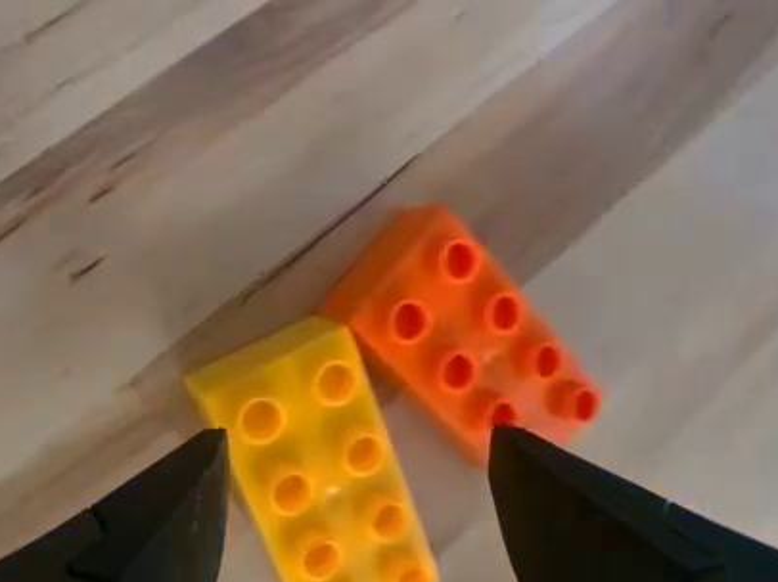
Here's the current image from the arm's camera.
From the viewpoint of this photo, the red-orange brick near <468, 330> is 13.3 centimeters away.
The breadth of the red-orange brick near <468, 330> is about 3.2 centimeters.
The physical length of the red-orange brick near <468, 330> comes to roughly 6.6 centimeters.
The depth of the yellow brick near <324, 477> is 12.6 centimeters.
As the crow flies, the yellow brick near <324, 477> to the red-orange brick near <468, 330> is 4.4 centimeters.
